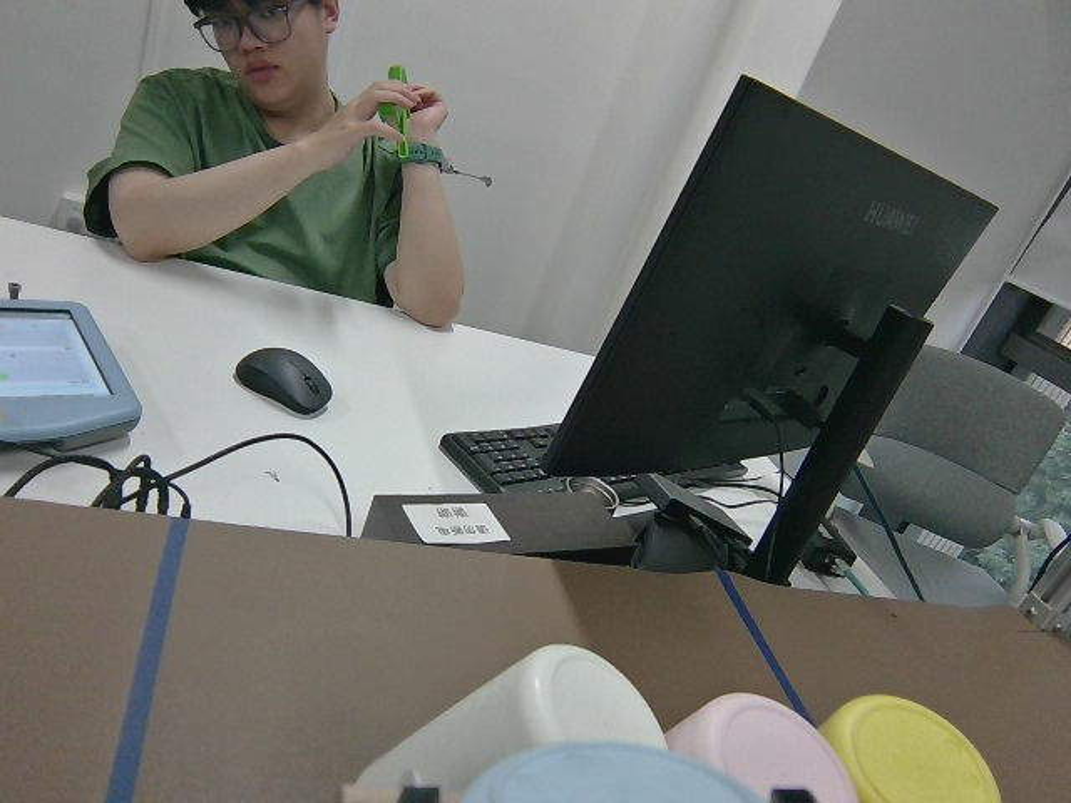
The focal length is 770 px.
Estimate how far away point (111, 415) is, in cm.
64.2
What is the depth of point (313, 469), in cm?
73.6
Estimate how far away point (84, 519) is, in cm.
43.6
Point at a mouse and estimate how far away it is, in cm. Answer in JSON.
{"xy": [280, 375], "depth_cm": 81.5}
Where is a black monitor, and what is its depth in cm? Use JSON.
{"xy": [805, 235], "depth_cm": 60.2}
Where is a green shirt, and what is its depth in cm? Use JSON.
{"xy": [328, 238], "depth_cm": 116.1}
